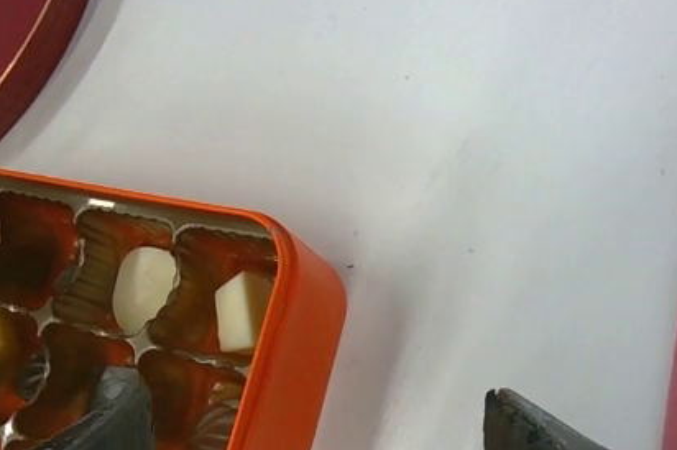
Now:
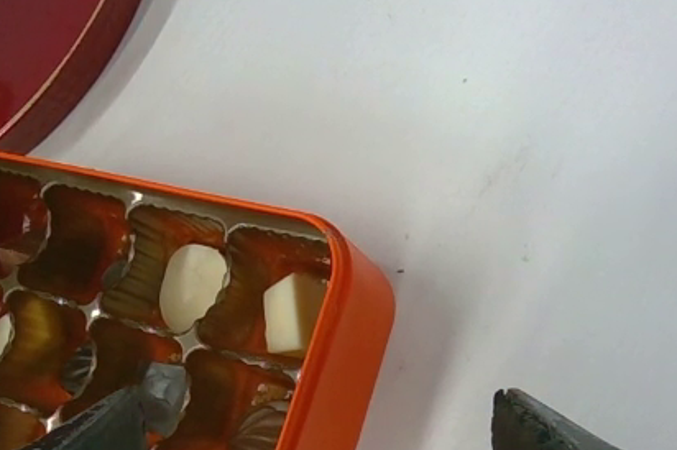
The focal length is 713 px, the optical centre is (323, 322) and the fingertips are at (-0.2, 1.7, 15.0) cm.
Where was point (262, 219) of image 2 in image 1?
[209, 219]
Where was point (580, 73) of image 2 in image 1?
[519, 67]
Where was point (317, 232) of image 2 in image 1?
[264, 230]
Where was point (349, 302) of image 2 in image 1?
[296, 298]
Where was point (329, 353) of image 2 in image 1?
[277, 350]
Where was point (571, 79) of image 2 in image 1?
[510, 73]
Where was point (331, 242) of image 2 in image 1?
[276, 239]
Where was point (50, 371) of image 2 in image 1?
[4, 380]
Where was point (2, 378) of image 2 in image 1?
out of view
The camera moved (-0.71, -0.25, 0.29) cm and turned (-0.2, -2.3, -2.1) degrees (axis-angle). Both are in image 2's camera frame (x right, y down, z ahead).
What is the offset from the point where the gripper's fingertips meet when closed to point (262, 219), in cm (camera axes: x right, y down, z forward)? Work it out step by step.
In image 1: (209, 219)
Lens distortion: small
Corrected for the turn = (209, 219) rotated by (0.2, 2.3, 2.1) degrees = (242, 213)
Shift in x = 242 − 262 = -20 px
Pixels from centre = 242 − 323 = -81 px
Depth = (focal length × move right − pixels from centre × move ahead) ÷ shift = (713 × (-0.71) − (-81) × 0.29) ÷ (-20) = (-506.23 − (-23.49)) ÷ (-20) = -482.74 ÷ (-20) = 24.1 cm
Right of the camera = (x − centre x) × depth ÷ focal length = (262 − 323) × 24.1 ÷ 713 = -2.1 cm
Down from the camera = (y − centre y) × depth ÷ focal length = (219 − 322) × 24.1 ÷ 713 = -3.5 cm
Offset = (right, down, depth) − fingertips = (-2.1, -3.5, 24.1) − (-0.2, 1.7, 15.0) = (-1.9, -5.2, 9.1) cm
If I closed now, would that point be between the fingertips? no
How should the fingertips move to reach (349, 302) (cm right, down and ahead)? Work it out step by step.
In image 1: (296, 298)
Lens distortion: small
Corrected for the turn = (296, 298) rotated by (0.2, 2.3, 2.1) degrees = (326, 295)
Shift in x = 326 − 349 = -23 px
Pixels from centre = 326 − 323 = 3 px
Depth = (focal length × move right − pixels from centre × move ahead) ÷ shift = (713 × (-0.71) − 3 × 0.29) ÷ (-23) = (-506.23 − 0.87) ÷ (-23) = -507.1 ÷ (-23) = 22.0 cm
Right of the camera = (x − centre x) × depth ÷ focal length = (349 − 323) × 22.0 ÷ 713 = 0.8 cm
Down from the camera = (y − centre y) × depth ÷ focal length = (302 − 322) × 22.0 ÷ 713 = -0.6 cm
Offset = (right, down, depth) − fingertips = (0.8, -0.6, 22.0) − (-0.2, 1.7, 15.0) = (1.0, -2.3, 7.0) cm
If I closed now, would that point be between the fingertips? no
